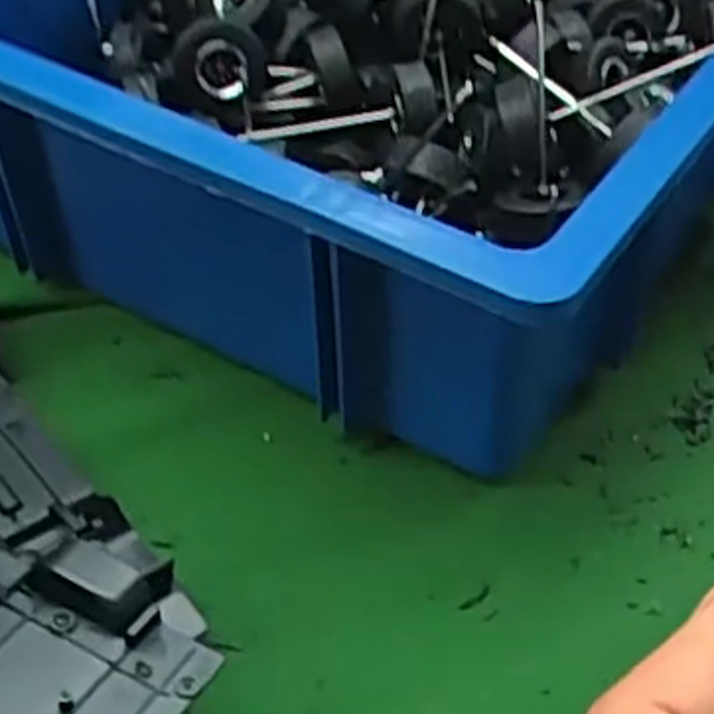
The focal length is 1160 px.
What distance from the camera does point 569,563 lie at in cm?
39.6

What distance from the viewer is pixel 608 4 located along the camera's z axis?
563 mm

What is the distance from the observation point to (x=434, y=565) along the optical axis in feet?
1.302

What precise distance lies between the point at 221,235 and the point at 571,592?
0.172 metres

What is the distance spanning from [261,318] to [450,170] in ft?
0.291

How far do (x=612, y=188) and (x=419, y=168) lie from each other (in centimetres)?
8.7

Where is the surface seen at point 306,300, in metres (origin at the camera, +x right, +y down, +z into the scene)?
(-0.017, -0.019, 0.406)

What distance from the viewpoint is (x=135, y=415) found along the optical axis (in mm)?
457

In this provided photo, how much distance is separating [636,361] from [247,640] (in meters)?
0.196

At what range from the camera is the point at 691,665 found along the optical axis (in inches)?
7.92

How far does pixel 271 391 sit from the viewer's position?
46.5cm

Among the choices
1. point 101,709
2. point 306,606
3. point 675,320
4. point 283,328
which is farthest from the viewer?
point 675,320

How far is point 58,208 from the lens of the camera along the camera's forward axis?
0.480 m

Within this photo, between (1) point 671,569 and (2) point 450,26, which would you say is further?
(2) point 450,26

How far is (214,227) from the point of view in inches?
16.13

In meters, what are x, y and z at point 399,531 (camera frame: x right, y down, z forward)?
(0.015, 0.062, 0.406)

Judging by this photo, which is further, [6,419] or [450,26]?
[450,26]

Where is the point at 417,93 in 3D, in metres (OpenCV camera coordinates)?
(0.026, -0.110, 0.496)

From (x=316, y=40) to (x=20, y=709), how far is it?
1.072 feet

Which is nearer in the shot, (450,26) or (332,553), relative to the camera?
(332,553)

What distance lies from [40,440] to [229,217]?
108 mm

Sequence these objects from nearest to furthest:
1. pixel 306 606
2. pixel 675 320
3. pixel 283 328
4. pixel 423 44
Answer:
pixel 306 606
pixel 283 328
pixel 675 320
pixel 423 44

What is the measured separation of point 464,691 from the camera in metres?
0.363
